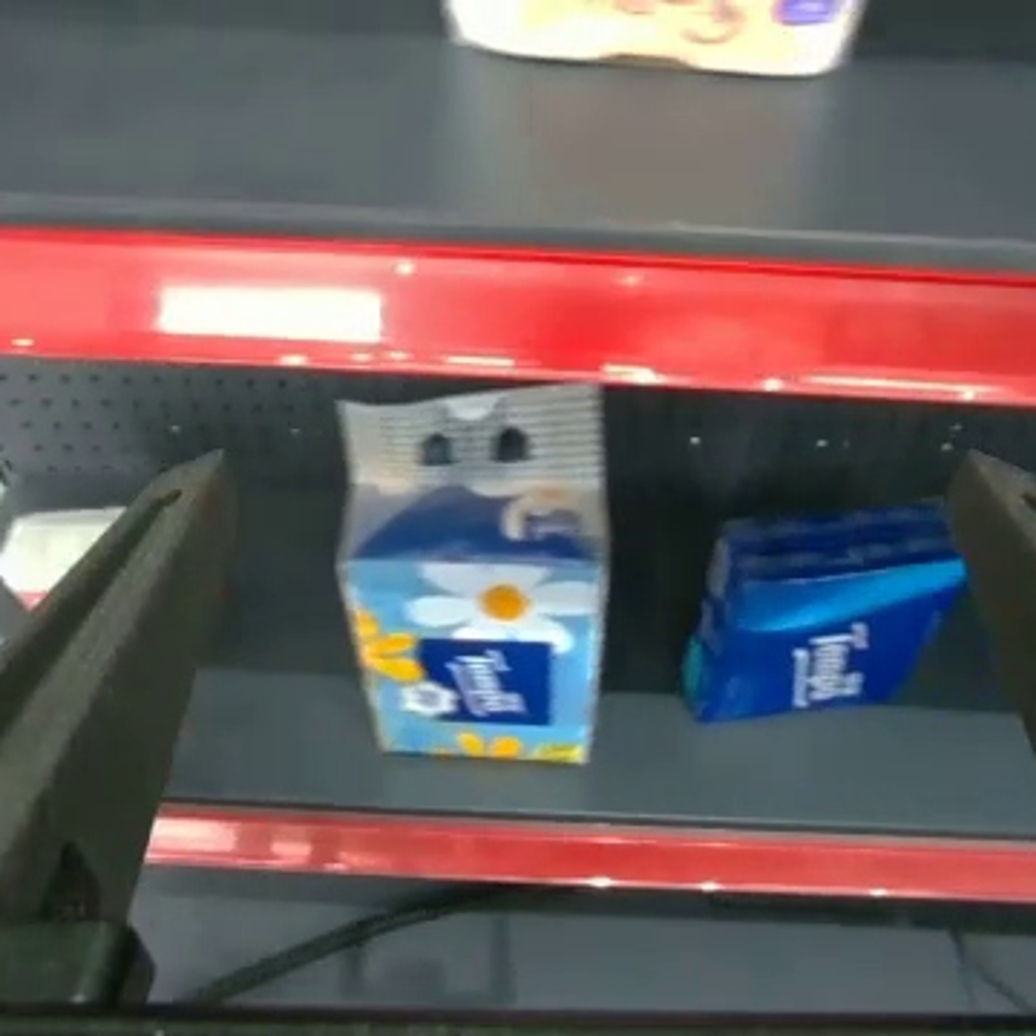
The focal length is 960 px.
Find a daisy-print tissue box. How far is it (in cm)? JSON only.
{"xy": [479, 591], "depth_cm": 51.6}
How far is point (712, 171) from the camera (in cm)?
32.6
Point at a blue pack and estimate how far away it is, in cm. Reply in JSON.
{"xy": [821, 623], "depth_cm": 59.5}
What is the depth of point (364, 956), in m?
0.975
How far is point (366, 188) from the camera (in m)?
0.315
